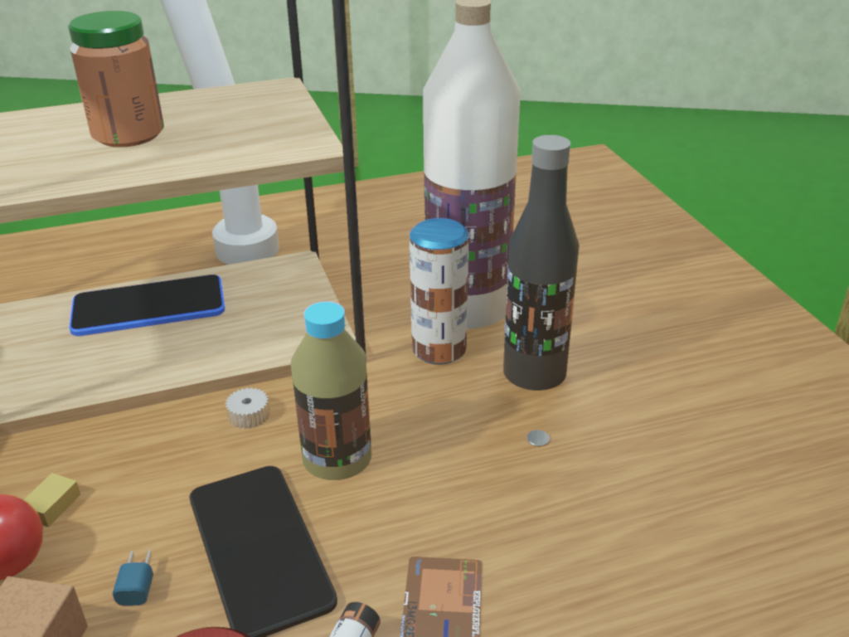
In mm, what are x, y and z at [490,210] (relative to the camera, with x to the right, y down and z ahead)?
(61, -101, 836)

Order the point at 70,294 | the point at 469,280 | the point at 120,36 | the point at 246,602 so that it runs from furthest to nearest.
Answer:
the point at 70,294 > the point at 469,280 > the point at 120,36 > the point at 246,602

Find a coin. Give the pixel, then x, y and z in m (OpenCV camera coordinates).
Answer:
(538, 438), at (0.098, 0.103, 0.769)

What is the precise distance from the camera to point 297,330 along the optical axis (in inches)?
34.83

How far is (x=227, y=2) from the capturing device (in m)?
3.63

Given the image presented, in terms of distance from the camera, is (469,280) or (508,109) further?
(469,280)

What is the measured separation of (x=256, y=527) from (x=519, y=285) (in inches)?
11.60

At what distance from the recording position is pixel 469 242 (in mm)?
852

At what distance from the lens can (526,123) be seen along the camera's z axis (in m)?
3.46

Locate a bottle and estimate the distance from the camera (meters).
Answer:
(541, 274), 0.755 meters

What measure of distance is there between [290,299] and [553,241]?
313 millimetres

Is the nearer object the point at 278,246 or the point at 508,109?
the point at 508,109

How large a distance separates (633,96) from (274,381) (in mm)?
3062

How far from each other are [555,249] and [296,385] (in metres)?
0.24

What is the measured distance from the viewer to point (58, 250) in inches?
41.30

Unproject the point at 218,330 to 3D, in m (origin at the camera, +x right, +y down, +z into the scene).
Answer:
(-0.203, 0.012, 0.886)

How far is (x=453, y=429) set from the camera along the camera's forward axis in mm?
783

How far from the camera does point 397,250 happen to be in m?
1.04

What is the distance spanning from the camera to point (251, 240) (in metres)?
0.99
